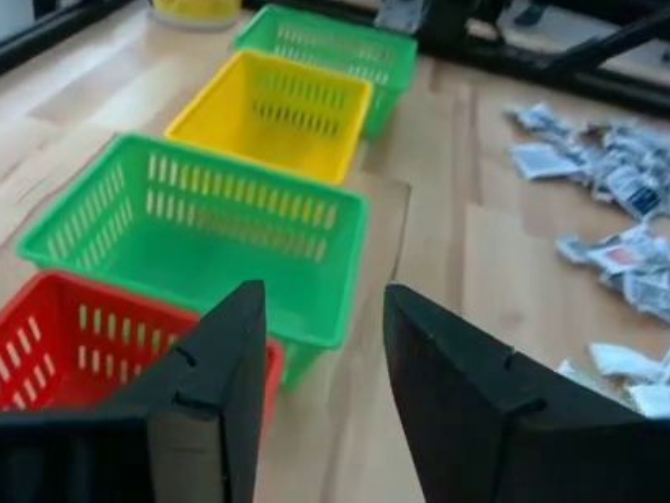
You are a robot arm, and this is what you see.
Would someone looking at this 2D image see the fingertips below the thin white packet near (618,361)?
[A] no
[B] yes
A
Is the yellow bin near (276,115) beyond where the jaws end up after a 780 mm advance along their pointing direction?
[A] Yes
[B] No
B
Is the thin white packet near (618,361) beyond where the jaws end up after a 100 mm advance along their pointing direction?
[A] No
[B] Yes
B
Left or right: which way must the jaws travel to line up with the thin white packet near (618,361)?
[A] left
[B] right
B
